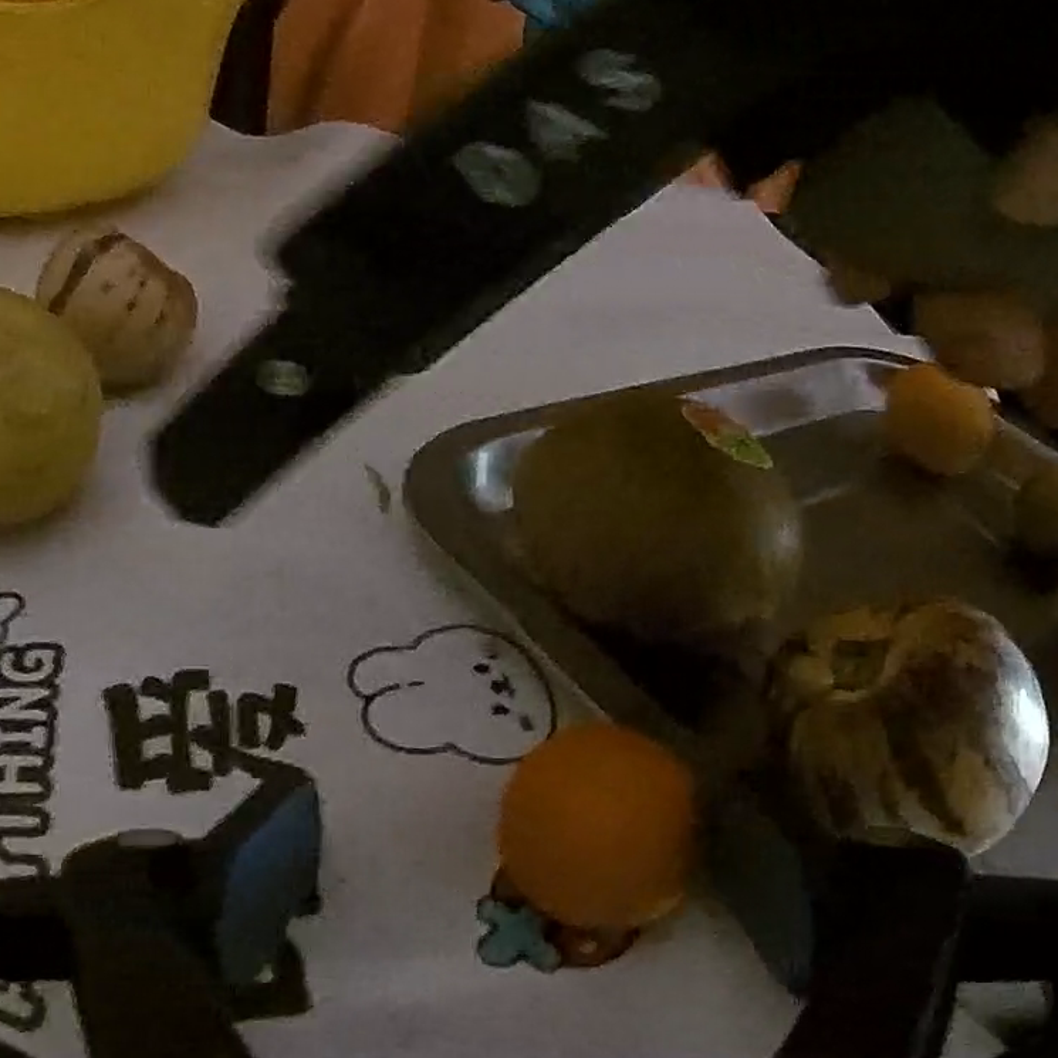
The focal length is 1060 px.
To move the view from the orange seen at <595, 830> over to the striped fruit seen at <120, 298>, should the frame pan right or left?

Left

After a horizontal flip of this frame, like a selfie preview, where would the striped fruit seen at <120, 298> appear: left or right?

Right

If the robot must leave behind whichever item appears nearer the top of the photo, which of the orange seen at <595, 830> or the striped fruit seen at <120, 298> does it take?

The orange

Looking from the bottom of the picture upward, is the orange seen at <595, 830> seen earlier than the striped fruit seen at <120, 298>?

Yes

